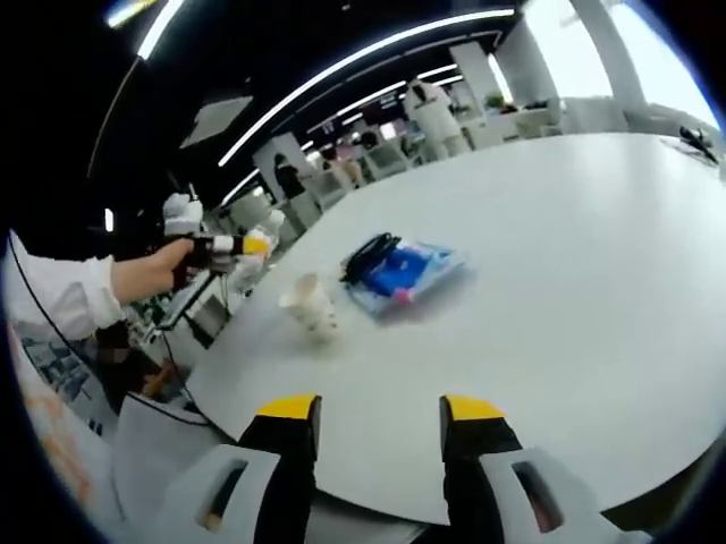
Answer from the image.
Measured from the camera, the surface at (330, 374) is 27.9 centimetres away.
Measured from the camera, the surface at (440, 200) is 56.9 centimetres away.
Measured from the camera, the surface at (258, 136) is 425.5 centimetres away.
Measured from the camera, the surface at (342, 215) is 87.4 centimetres away.
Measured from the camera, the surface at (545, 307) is 20.9 centimetres away.
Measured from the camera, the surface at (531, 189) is 41.4 centimetres away.
